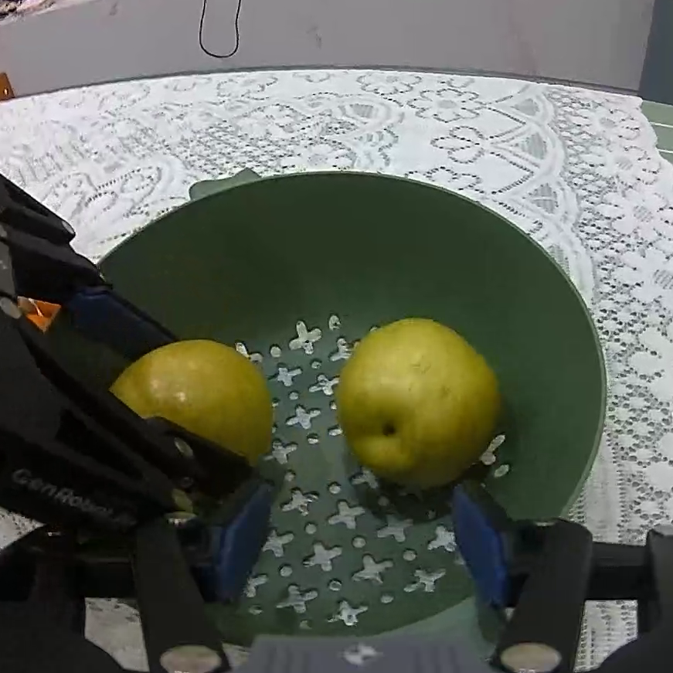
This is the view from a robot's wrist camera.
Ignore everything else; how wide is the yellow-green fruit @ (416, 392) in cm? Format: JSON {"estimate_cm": 5.9}
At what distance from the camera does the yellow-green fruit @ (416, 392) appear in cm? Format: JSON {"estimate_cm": 19.8}
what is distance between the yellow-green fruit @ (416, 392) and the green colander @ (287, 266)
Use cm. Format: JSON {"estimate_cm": 10.6}
